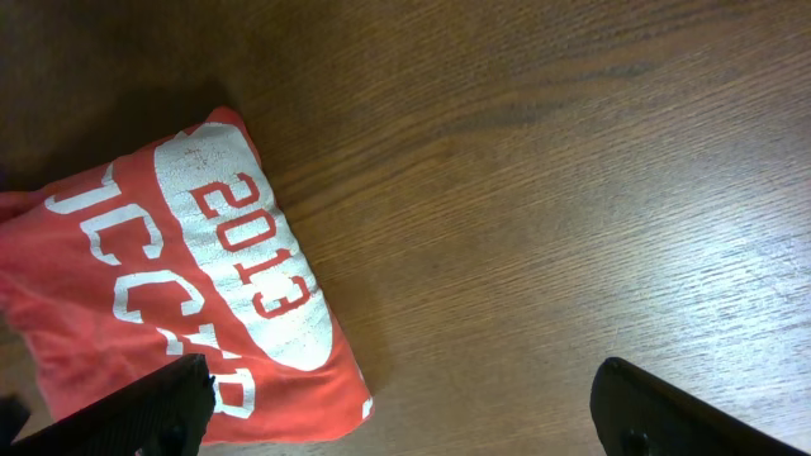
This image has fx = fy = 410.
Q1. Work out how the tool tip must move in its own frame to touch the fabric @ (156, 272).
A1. 12.3 cm left; 3.5 cm down; 10.3 cm forward

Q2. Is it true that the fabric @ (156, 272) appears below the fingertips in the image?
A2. No

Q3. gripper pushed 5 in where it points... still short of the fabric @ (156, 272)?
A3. No

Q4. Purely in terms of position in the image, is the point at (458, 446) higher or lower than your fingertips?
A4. Lower

